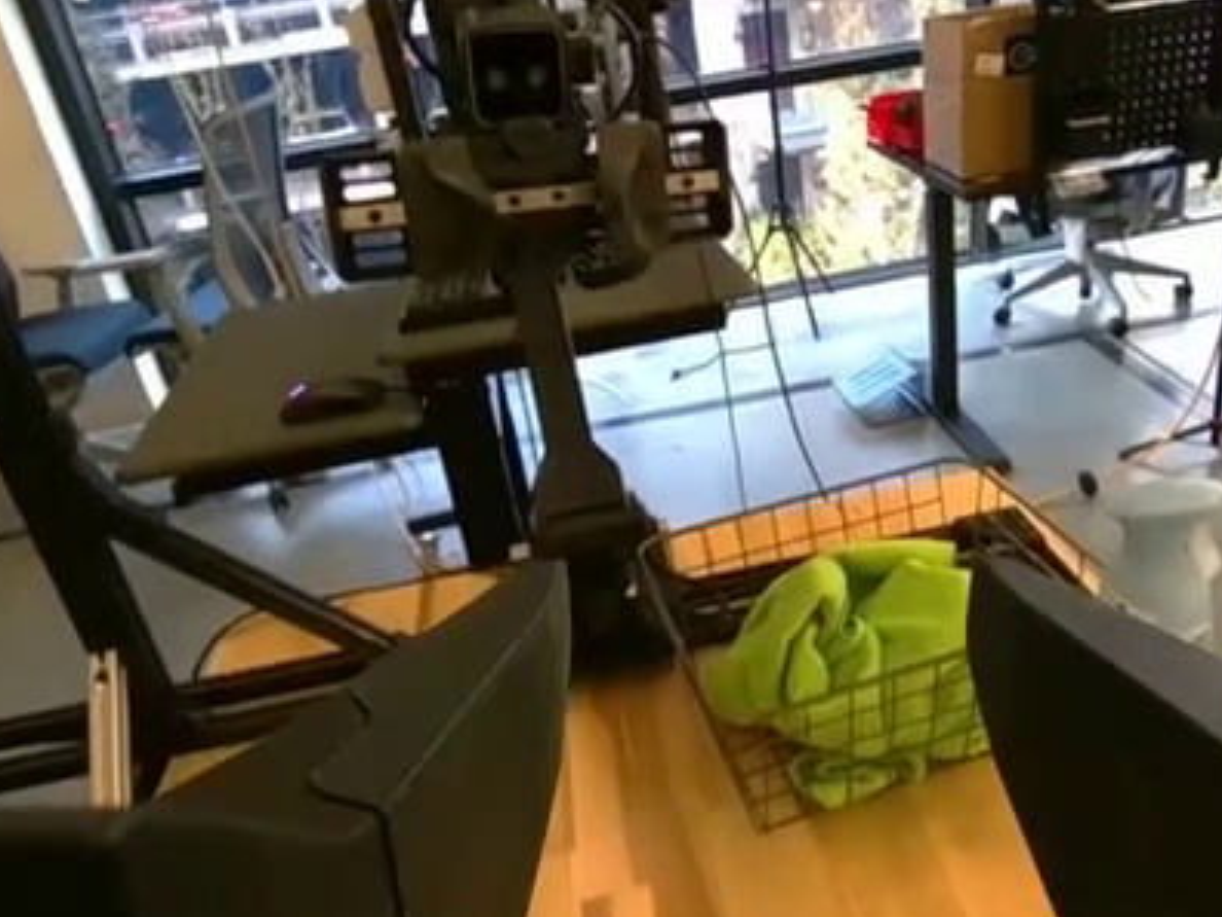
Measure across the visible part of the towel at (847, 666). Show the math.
True size: about 15.6 cm
Endpoints: (808, 559), (890, 782)
Size in pixels = sqrt((890 - 808)^2 + (782 - 559)^2) = 238 px
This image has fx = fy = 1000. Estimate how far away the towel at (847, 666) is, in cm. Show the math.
Depth = focal length * true size / size in pixels = 1000 * 15.6 / 238 = 65.5 cm
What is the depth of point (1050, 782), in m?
0.087
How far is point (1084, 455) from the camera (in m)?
2.704
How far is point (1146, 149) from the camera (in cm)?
234.6
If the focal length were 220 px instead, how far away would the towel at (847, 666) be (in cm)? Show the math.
Depth = focal length * true size / size in pixels = 220 * 15.6 / 238 = 14.4 cm
